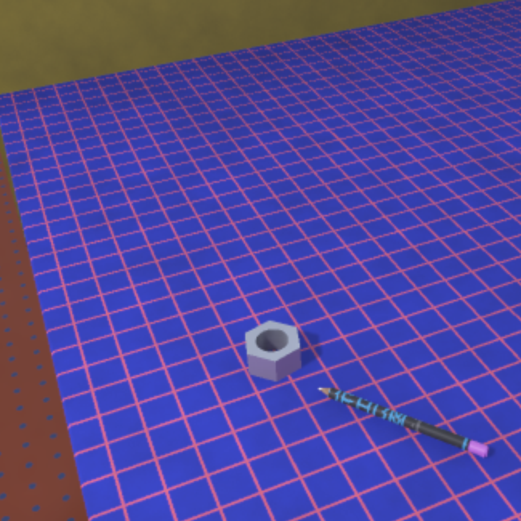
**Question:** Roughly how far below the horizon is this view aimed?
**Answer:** 36°

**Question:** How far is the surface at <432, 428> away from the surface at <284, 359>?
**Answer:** 0.11m

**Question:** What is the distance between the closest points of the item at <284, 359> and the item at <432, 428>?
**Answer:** 0.03m

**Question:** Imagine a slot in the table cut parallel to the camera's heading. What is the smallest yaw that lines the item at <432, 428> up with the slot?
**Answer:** 55°

